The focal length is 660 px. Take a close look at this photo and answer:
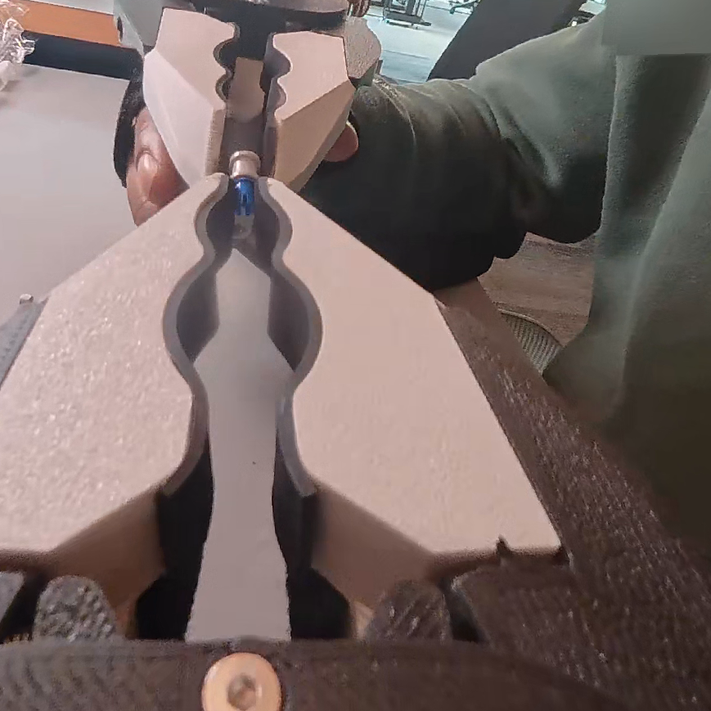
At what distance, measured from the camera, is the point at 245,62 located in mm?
229

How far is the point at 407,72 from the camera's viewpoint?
3.57m

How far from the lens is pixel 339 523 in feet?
0.24

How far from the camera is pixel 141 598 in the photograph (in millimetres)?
210

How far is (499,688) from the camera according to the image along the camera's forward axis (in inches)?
2.30

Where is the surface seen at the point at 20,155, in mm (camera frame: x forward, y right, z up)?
(436, -251, 149)

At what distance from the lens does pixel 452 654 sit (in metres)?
0.06

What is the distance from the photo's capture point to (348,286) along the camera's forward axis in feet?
0.33

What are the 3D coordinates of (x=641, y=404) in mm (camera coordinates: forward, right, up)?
(308, 113, -15)

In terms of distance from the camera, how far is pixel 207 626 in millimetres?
212

